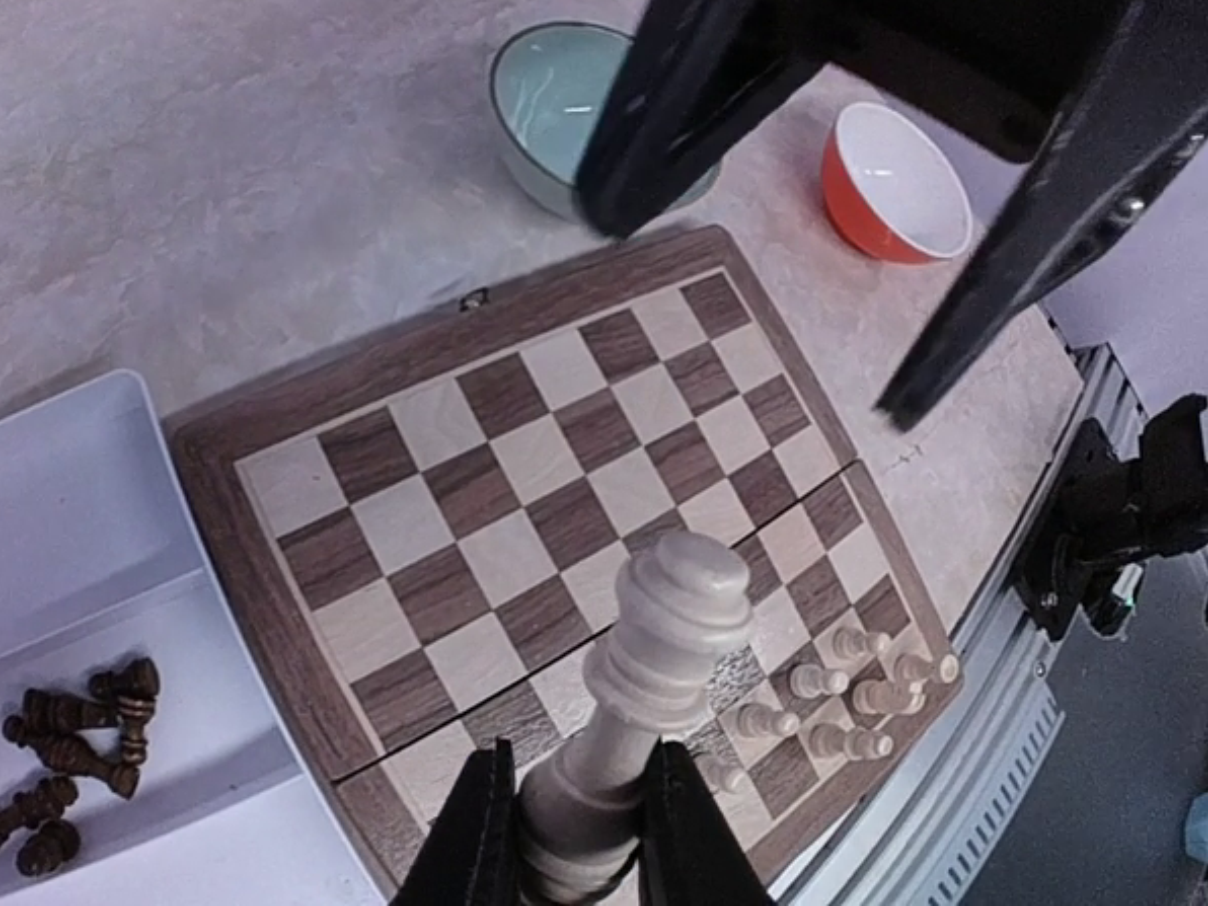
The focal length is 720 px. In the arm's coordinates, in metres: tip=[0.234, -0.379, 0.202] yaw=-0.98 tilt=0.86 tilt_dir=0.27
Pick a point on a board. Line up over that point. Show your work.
Board: pixel (426, 509)
Going straight down, the gripper lands at: (574, 775)
Gap right in the image: about 0.003 m
Gap up in the image: about 0.076 m
Image right, in the arm's axes = (cos(yaw), sin(yaw)) = (cos(-0.98), sin(-0.98)) = (0.557, -0.830)
Image up, in the arm's axes = (-sin(yaw), cos(yaw)) = (0.830, 0.557)
Move = gap right * image right + gap up * image up = 0.003 * (0.557, -0.830) + 0.076 * (0.830, 0.557) = (0.065, 0.040) m
Goal = tip + move = (0.234, -0.379) + (0.065, 0.040) = (0.299, -0.339) m
Length of the move = sqrt(0.065^2 + 0.040^2) = 0.076 m
Lined up already (within 0.02 m)? 0.076 >= 0.02, so no
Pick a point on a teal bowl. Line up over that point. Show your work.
Teal bowl: pixel (556, 69)
Going straight down, the gripper lands at: (574, 775)
Gap right in the image: about 0.048 m (as if seen from straight overhead; perspective puts the point's pixel left of the landing spot)
Gap up in the image: about 0.298 m
Image right, in the arm's axes = (cos(yaw), sin(yaw)) = (cos(-0.98), sin(-0.98)) = (0.557, -0.830)
Image up, in the arm's axes = (-sin(yaw), cos(yaw)) = (0.830, 0.557)
Move = gap right * image right + gap up * image up = 0.048 * (0.557, -0.830) + 0.298 * (0.830, 0.557) = (0.274, 0.126) m
Goal = tip + move = (0.234, -0.379) + (0.274, 0.126) = (0.508, -0.253) m
Length of the move = sqrt(0.274^2 + 0.126^2) = 0.302 m
Lined up already (within 0.02 m)? 0.302 >= 0.02, so no
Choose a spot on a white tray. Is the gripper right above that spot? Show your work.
White tray: pixel (61, 566)
Going straight down, the gripper lands at: (574, 775)
Gap right in the image: about -0.145 m
Gap up in the image: about 0.043 m
Image right, in the arm's axes = (cos(yaw), sin(yaw)) = (cos(-0.98), sin(-0.98)) = (0.557, -0.830)
Image up, in the arm's axes = (-sin(yaw), cos(yaw)) = (0.830, 0.557)
Move = gap right * image right + gap up * image up = -0.145 * (0.557, -0.830) + 0.043 * (0.830, 0.557) = (-0.045, 0.144) m
Goal = tip + move = (0.234, -0.379) + (-0.045, 0.144) = (0.189, -0.235) m
Length of the move = sqrt((-0.045)^2 + 0.144^2) = 0.151 m
Lined up (within 0.02 m)? 0.151 >= 0.02, so no
